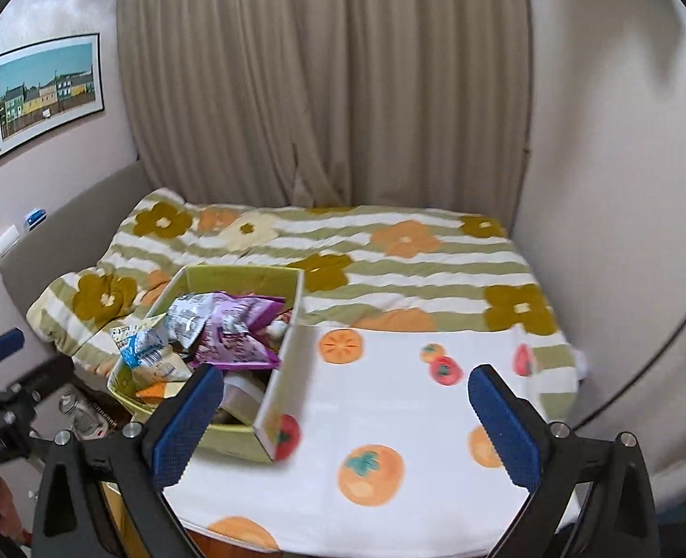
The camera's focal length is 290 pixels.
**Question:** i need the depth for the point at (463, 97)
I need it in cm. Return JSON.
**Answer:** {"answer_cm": 110.5}

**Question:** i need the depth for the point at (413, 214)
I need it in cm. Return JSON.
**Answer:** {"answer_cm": 130.3}

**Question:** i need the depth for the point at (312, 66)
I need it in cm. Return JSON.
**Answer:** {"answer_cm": 107.4}

